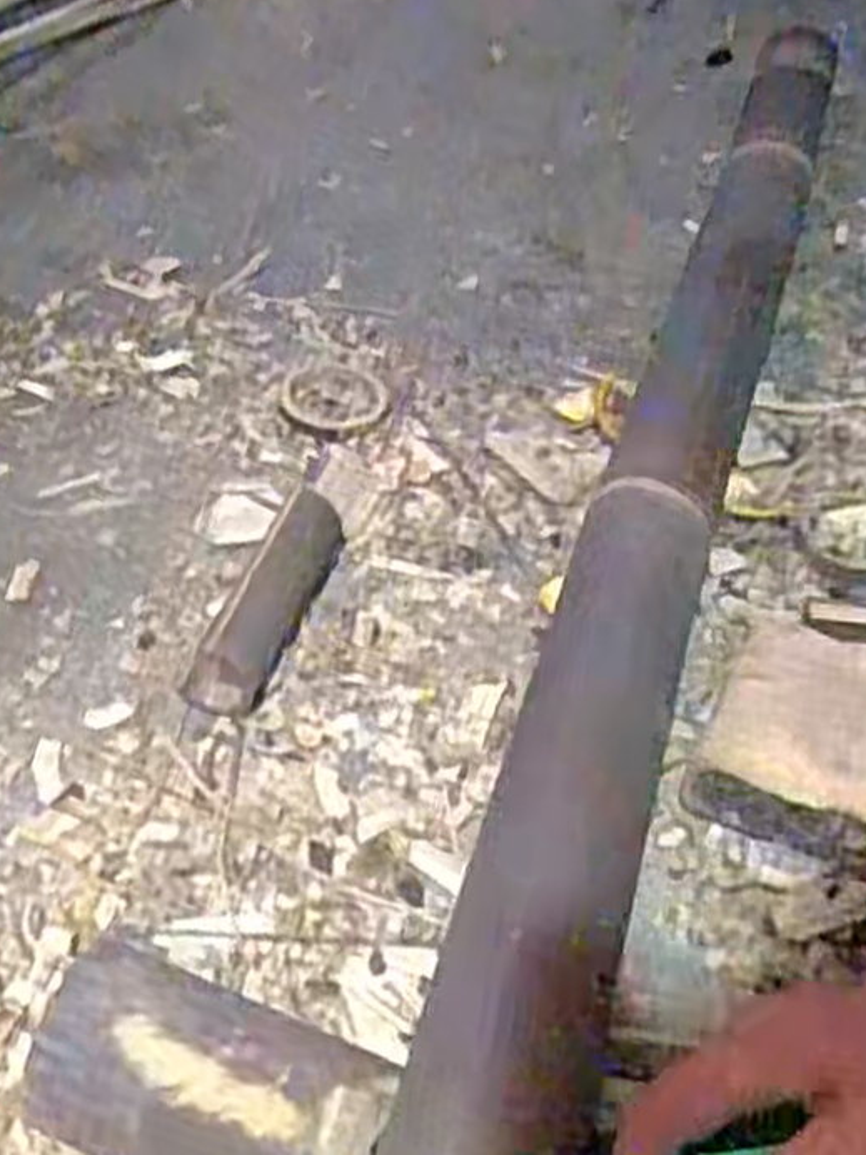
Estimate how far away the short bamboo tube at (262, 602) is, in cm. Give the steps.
Edges: (323, 496), (204, 713)
True size ≈ 14.5 cm
Size in the image = √((323 − 204)² + (713 − 496)²) = 247 px
Focal length ≈ 1300 px
Depth = focal length × true size / size in the image = 1300 × 14.5 / 247 = 76.3 cm
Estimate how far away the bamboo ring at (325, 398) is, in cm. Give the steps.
Edges: (276, 400), (391, 400)
True size ≈ 8.2 cm
Size in the image = 391 − 276 = 115 px
Depth = focal length × true size / size in the image = 1300 × 8.2 / 115 = 92.7 cm
